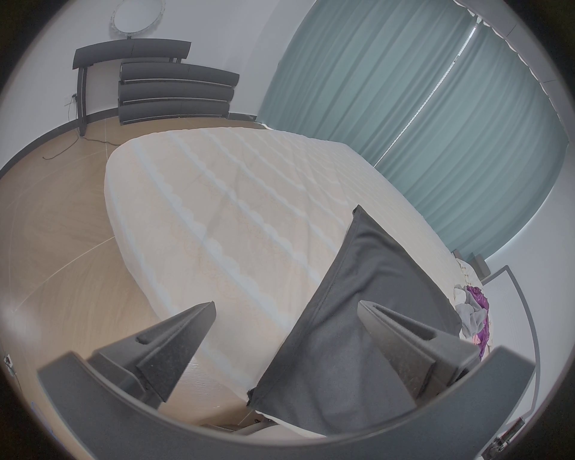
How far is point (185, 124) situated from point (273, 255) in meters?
1.661

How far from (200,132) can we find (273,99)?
206.4cm

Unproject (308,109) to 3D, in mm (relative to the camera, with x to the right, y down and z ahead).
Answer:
(250, -1383, 1504)

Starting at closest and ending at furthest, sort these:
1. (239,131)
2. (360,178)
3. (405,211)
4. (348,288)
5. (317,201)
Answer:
(348,288)
(317,201)
(239,131)
(360,178)
(405,211)

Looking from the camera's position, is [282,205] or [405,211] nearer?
[282,205]

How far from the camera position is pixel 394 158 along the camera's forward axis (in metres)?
1.221

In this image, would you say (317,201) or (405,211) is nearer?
(317,201)

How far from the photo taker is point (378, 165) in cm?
134.0

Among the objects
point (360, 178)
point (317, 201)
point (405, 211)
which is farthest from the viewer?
point (405, 211)

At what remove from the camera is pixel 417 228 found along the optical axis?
27.25 inches

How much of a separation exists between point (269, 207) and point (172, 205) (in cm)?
14.2

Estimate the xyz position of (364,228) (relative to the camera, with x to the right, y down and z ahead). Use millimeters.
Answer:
(176, -4, 333)

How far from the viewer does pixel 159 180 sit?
0.593 feet

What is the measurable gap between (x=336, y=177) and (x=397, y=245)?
0.279 m

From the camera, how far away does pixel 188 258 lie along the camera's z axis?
0.147m

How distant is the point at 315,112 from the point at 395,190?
1.219 metres

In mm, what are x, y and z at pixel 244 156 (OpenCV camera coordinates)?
(-92, -158, 311)

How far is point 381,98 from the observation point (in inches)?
40.87

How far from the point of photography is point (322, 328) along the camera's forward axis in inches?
6.37

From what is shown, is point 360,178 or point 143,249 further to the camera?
point 360,178

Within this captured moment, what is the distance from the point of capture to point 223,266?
0.160 m

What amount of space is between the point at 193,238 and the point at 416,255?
62.3 centimetres

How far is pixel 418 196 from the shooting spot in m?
1.217
